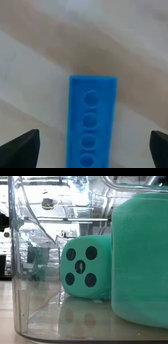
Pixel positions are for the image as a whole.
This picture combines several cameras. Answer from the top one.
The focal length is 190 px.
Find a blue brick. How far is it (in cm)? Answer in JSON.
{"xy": [90, 136], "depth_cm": 14.0}
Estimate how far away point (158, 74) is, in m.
0.14
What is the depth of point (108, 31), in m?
0.13
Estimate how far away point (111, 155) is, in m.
0.16
